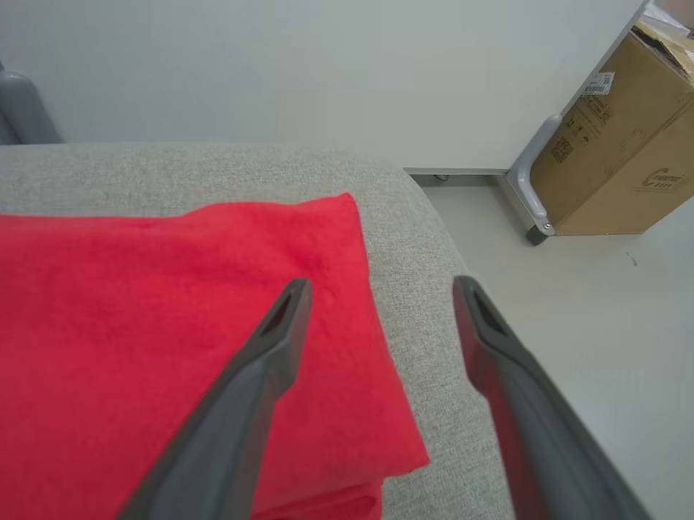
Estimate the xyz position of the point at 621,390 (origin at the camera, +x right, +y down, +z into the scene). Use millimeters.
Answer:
(518, 247, 632)

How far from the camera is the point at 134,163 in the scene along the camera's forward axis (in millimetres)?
258

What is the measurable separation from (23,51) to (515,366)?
2.017 ft

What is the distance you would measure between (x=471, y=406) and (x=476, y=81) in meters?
0.584

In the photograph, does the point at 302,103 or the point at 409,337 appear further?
the point at 302,103

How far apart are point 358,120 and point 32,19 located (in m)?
0.439

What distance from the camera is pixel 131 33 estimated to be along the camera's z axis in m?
0.437

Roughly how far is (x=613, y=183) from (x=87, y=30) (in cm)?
92.4

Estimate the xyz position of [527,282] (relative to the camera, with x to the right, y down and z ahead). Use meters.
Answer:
(0.385, 0.047, 0.736)

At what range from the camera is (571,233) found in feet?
2.753

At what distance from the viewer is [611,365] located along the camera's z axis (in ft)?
2.157

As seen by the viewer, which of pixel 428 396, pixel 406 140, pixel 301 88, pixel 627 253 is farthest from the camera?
pixel 627 253

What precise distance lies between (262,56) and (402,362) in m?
0.472

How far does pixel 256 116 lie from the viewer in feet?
1.876

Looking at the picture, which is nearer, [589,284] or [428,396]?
[428,396]

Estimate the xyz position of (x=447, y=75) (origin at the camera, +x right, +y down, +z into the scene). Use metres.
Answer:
(0.170, -0.313, 0.586)

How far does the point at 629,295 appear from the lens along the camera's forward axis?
2.516ft

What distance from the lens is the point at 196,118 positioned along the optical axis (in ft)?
1.805

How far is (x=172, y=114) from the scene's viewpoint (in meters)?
0.536

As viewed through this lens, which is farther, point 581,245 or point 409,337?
point 581,245

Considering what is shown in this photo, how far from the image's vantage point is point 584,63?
24.67 inches

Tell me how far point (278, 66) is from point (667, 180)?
848 mm

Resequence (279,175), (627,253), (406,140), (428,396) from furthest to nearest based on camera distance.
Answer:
(627,253) > (406,140) > (279,175) > (428,396)
